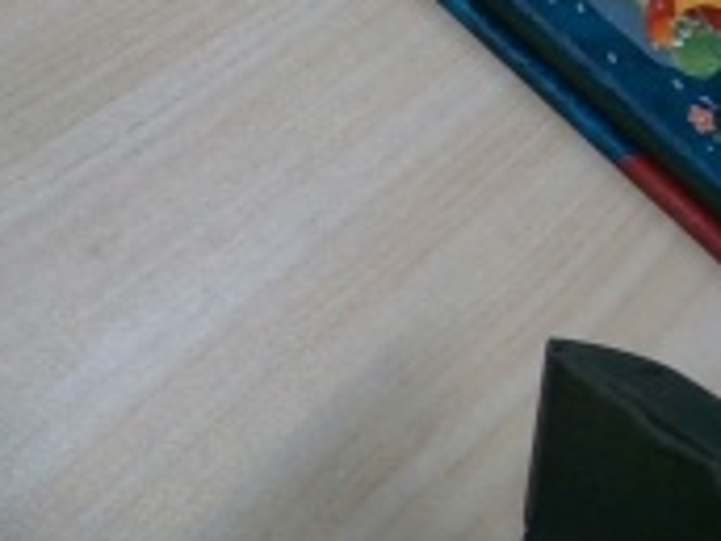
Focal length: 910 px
Input: I'd like the distance from the camera to the point at 467,115.
(A) 0.161 m
(B) 0.558 m
(C) 0.300 m
Output: (A)
Input: What depth does the camera see the point at 136,333 at?
(A) 0.062 m
(B) 0.238 m
(C) 0.121 m
Output: (C)
Input: checking depth order, the point at 90,111 or the point at 622,475 nearer the camera?
(A) the point at 90,111
(B) the point at 622,475
Output: (B)
Input: How far is the point at 689,308 beyond the point at 278,270 as seen from the camera?
(A) 0.036 m
(B) 0.022 m
Output: (B)
